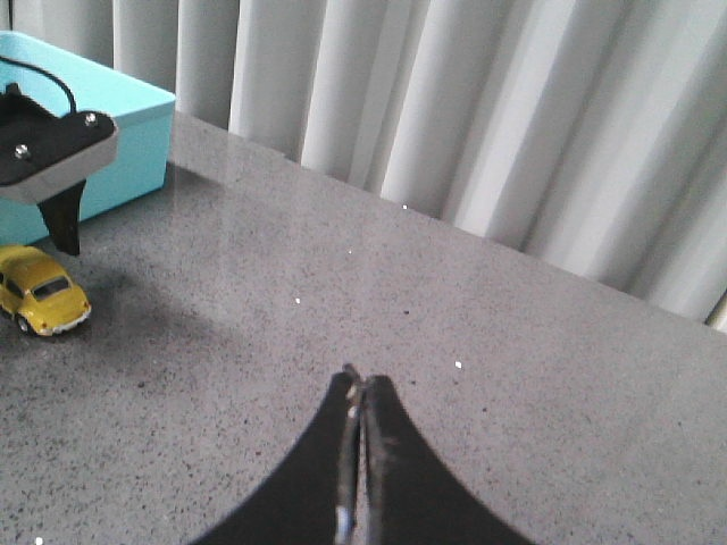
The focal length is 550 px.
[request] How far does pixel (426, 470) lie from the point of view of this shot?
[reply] 7.7 centimeters
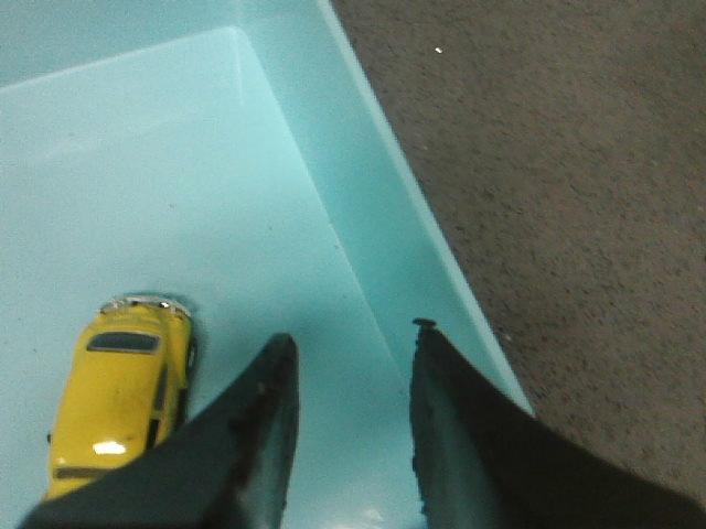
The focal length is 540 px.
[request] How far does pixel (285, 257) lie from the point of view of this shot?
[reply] 26.6 centimeters
